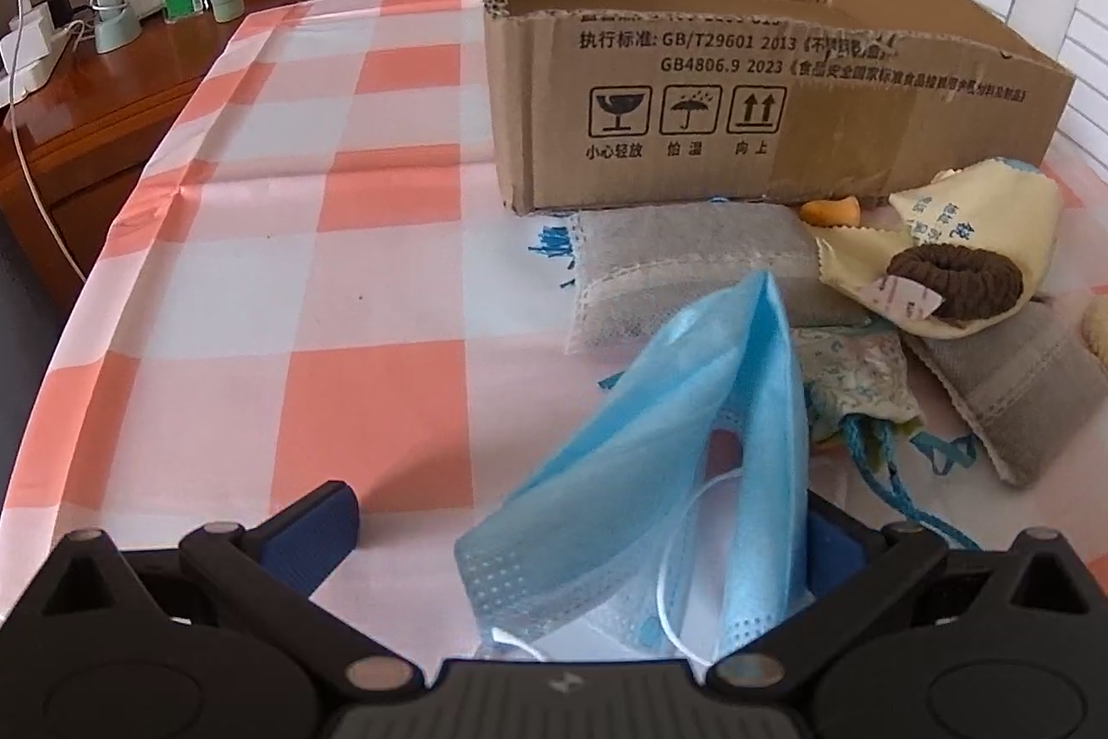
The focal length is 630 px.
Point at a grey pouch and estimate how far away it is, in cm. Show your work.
Location: (645, 261)
Edge pixels: (575, 281), (817, 259)
Size in pixels = √((817 - 575)² + (281 - 259)²) = 243 px
True size ≈ 7.7 cm
Distance = focal length × true size / size in pixels = 630 × 7.7 / 243 = 20.0 cm
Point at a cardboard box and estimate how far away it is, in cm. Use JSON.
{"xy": [668, 54], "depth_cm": 18.0}
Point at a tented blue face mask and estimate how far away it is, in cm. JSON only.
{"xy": [593, 536], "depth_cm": 12.0}
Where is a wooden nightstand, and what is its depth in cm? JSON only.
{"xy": [90, 130], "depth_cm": 39.9}
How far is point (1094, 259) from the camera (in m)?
0.231
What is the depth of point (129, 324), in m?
0.181
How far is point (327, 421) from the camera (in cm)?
16.7
